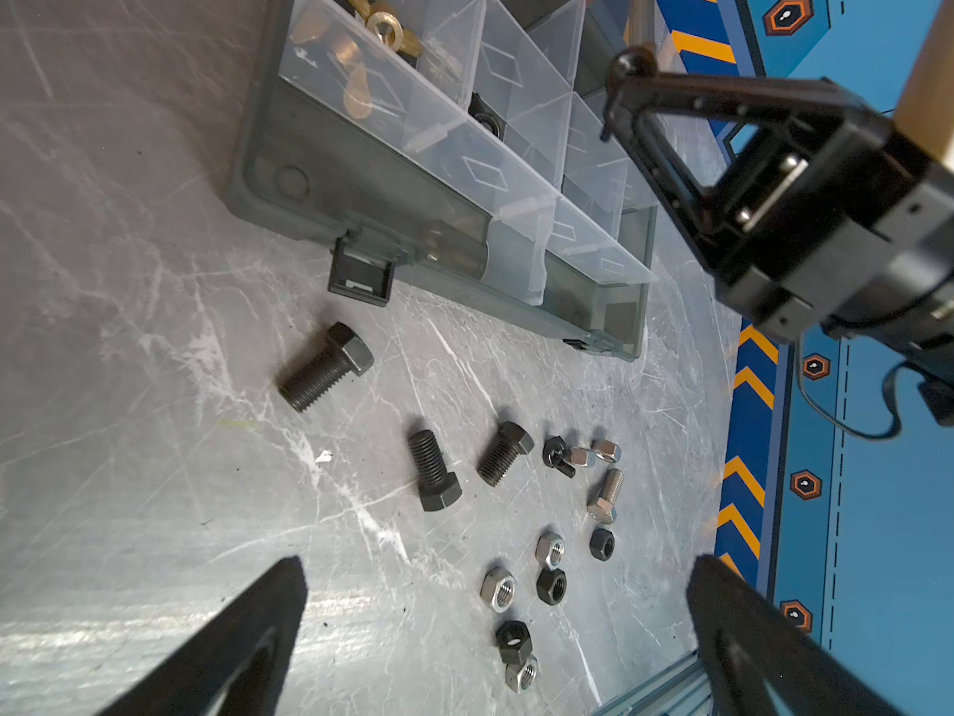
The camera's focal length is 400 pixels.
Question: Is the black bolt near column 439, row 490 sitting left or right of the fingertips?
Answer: left

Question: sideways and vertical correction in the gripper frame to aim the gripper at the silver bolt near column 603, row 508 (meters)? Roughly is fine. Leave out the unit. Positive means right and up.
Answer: [0.10, -0.20]

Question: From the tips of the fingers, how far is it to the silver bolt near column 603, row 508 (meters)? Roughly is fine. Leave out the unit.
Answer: 0.31

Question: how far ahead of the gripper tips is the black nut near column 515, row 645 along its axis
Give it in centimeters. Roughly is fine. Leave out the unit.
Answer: 11

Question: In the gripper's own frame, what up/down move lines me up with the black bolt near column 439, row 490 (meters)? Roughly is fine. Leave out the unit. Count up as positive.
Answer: -0.08

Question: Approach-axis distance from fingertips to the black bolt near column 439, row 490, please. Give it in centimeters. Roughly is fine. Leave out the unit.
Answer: 11

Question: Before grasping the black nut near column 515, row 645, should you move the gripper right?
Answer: Yes.

